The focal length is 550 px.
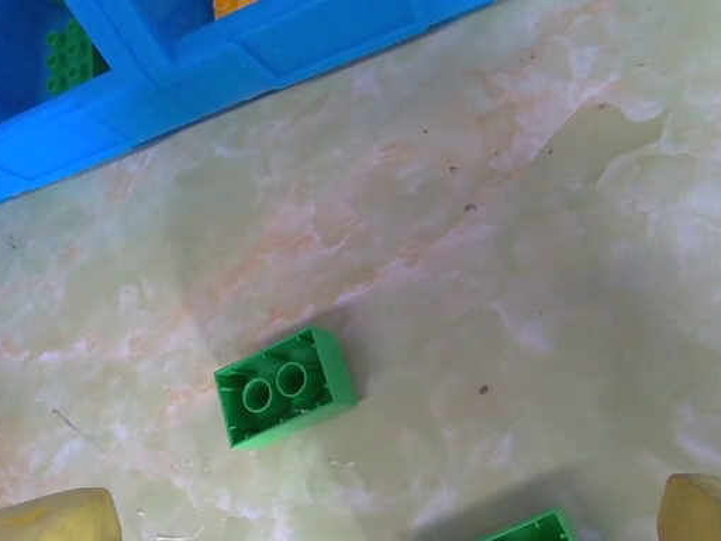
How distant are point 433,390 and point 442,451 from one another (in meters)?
0.022

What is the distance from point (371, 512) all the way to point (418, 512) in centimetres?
1.9

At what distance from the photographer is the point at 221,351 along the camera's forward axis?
25.0 centimetres

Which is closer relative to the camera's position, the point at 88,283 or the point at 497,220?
the point at 497,220

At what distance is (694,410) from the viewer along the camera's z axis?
0.169m

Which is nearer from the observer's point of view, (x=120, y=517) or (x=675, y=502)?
(x=675, y=502)

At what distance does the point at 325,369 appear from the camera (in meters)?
0.200

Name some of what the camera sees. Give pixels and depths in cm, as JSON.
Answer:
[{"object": "small green lego", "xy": [285, 385], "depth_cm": 21.0}]

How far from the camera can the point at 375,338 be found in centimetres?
22.1

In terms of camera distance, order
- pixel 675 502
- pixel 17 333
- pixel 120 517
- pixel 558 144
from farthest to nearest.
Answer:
1. pixel 17 333
2. pixel 120 517
3. pixel 558 144
4. pixel 675 502

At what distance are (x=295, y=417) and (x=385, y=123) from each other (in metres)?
0.133

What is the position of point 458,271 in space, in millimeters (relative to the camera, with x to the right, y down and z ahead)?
(38, 0, 214)

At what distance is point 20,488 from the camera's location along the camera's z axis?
278mm

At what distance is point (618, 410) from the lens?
178mm

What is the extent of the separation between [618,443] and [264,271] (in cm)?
16.0

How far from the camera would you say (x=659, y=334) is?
18.0 cm

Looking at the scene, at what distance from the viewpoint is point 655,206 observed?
0.191 metres

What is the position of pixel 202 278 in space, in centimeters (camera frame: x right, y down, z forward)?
(-7.6, 0.4, 26.6)
